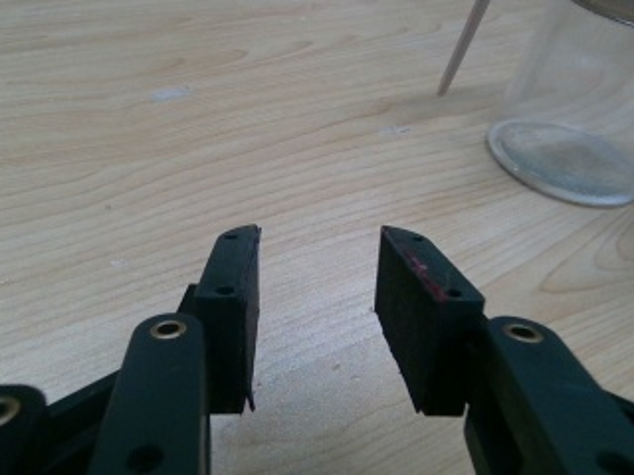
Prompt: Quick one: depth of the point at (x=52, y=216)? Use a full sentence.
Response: The camera is separated from the point at (x=52, y=216) by 162 mm.

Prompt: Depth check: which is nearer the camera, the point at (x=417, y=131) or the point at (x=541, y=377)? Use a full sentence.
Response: Depth-wise, of the point at (x=417, y=131) and the point at (x=541, y=377), the nearer is the point at (x=541, y=377).

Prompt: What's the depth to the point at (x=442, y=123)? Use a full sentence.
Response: The camera sees the point at (x=442, y=123) at a depth of 245 mm.

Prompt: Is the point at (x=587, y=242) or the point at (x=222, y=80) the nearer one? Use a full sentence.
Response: Of the point at (x=587, y=242) and the point at (x=222, y=80), nearest the camera position is the point at (x=587, y=242).

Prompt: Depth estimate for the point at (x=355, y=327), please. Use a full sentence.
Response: The distance between the lens and the point at (x=355, y=327) is 147 mm.

